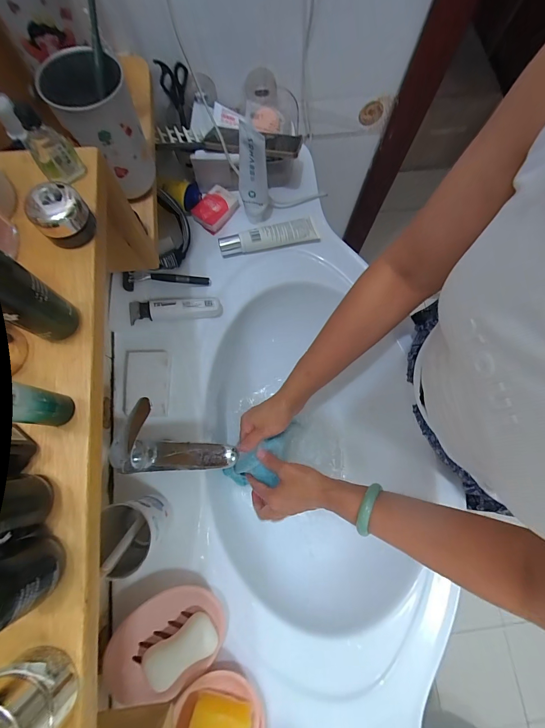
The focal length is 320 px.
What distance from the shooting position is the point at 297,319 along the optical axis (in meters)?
0.630

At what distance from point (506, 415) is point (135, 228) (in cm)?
36.5

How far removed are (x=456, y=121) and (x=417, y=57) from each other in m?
1.200

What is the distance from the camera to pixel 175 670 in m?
0.389

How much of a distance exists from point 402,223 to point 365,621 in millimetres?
1814

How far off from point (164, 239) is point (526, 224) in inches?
20.51

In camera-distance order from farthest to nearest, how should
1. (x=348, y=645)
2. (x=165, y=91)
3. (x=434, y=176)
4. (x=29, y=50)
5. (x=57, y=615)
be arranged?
(x=434, y=176), (x=165, y=91), (x=348, y=645), (x=29, y=50), (x=57, y=615)

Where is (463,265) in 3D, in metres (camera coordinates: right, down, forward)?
(0.148, -0.076, 0.249)

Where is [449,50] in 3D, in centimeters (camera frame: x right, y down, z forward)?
(28.9, -51.3, 52.5)

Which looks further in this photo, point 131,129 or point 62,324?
point 131,129

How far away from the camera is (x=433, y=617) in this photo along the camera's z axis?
464mm

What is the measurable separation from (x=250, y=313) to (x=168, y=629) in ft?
1.597

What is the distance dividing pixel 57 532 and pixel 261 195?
53.4 cm

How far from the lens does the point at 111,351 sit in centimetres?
52.6

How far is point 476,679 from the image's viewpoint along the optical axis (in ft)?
3.963

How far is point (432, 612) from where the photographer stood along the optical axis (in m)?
0.466

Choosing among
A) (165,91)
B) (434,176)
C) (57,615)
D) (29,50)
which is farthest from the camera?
(434,176)

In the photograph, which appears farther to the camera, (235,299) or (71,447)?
(235,299)

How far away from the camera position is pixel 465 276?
0.245 meters

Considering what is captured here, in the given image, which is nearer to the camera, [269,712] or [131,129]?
[131,129]

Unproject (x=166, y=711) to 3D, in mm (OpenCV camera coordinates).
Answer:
(-90, 297, 275)

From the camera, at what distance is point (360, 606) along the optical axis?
480 mm

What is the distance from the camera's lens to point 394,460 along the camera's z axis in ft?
1.828
